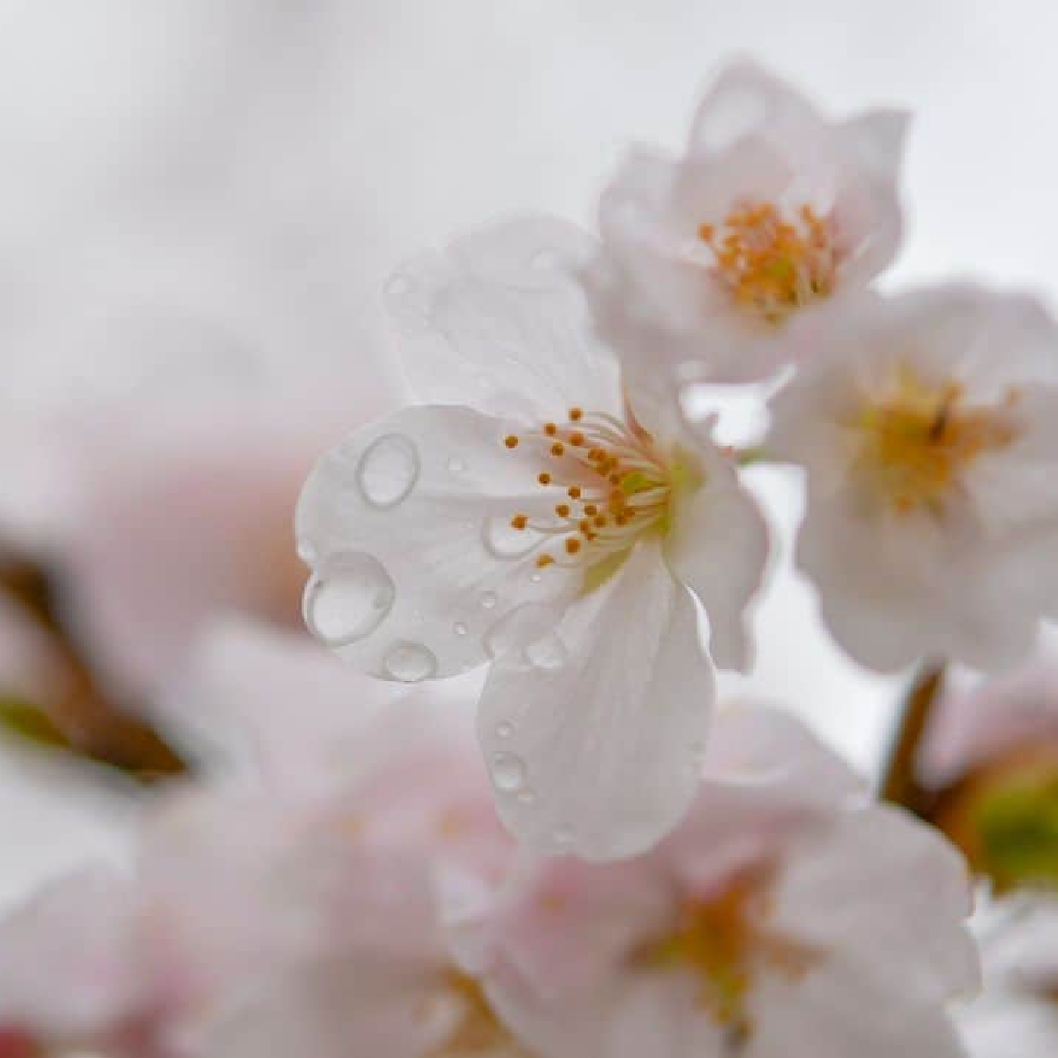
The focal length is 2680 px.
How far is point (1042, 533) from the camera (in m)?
0.140
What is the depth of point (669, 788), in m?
0.137
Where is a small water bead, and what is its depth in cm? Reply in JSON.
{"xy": [348, 597], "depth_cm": 14.2}
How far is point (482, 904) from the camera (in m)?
0.150
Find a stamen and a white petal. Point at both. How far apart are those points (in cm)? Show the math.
Stamen: pixel (772, 258), depth ≈ 14.1 cm
White petal: pixel (602, 718), depth ≈ 13.9 cm
Difference in the image plane ≈ 2.6 cm
Depth difference = 14.1 - 13.9 = 0.2 cm
Distance = √(difference in the image plane² + depth difference²) = √(2.6² + 0.2²) = 2.6 cm
